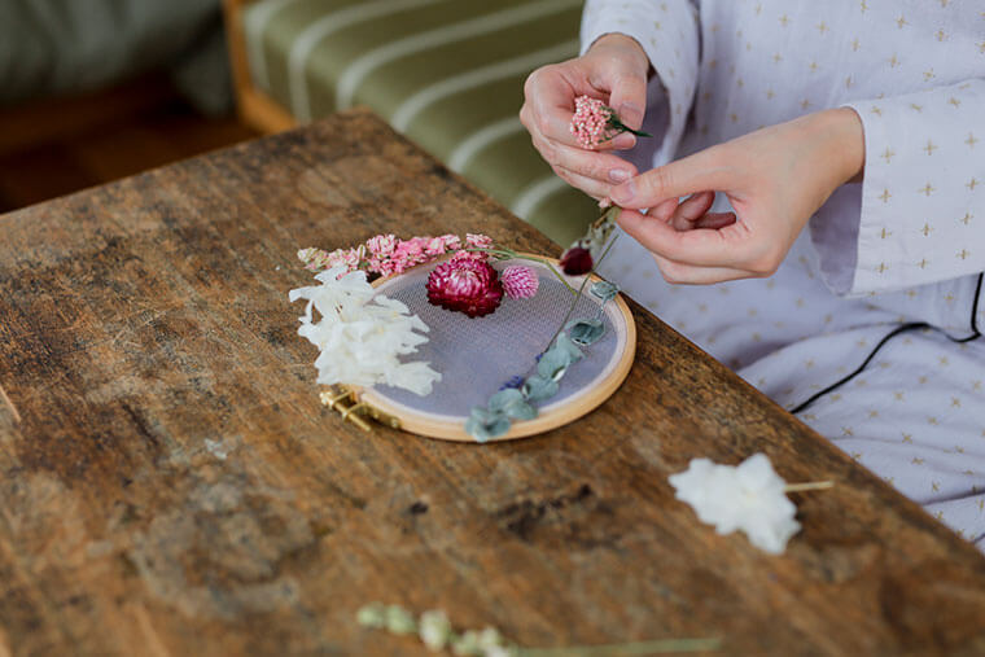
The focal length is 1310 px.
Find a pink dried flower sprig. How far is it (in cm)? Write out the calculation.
Pixel: (389, 253)
Opposite edges: (301, 261), (490, 242)
Apparent size = sqrt((490 - 301)^2 + (261 - 242)^2) = 190 px
Physical size ≈ 11.8 cm
Distance = focal length * physical size / apparent size = 1310 * 11.8 / 190 = 81.4 cm
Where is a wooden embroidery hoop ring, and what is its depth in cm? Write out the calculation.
Pixel: (548, 410)
Opposite edges: (359, 402), (634, 350)
Apparent size = sqrt((634 - 359)^2 + (402 - 350)^2) = 280 px
Physical size ≈ 15.3 cm
Distance = focal length * physical size / apparent size = 1310 * 15.3 / 280 = 71.6 cm
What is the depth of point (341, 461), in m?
0.701
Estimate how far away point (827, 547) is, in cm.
65.3
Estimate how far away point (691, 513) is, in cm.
67.0
